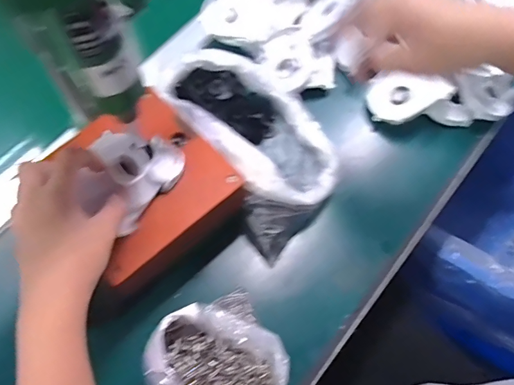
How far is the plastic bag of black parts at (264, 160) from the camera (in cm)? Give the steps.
Edge pixels: (200, 50), (310, 222)
Physical size ≈ 22.2 cm
Size in pixels = √((310 - 200)² + (222 - 50)²) = 204 px
Focal length ≈ 410 px
Depth = focal length × physical size / size in pixels = 410 × 22.2 / 204 = 44.6 cm
